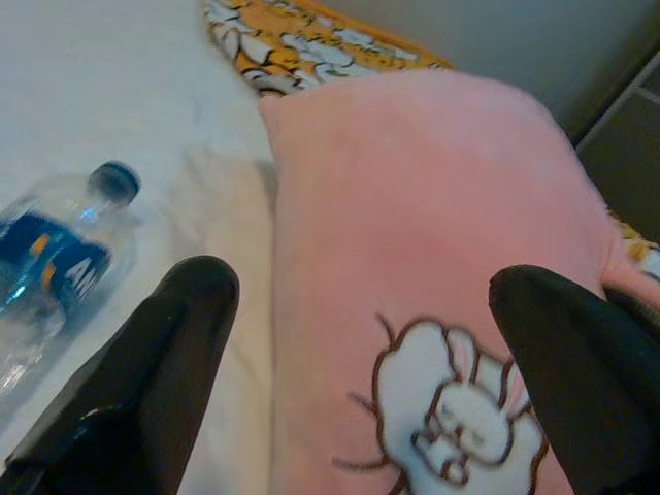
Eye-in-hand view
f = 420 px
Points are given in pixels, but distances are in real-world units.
Measured point to point, the spot at pixel <637, 354> and the spot at pixel <42, 211> are 33.3 centimetres apart.
Measured point to point, the spot at pixel <68, 236> and the spot at pixel <534, 392> are 23.2 centimetres apart.
Measured point to point, the spot at pixel <532, 150> and the spot at pixel <305, 87> are 34.9 centimetres apart.
Ranking the spot at pixel <68, 236> and the spot at pixel <42, 211> by depth, the farther comes out as the spot at pixel <42, 211>.
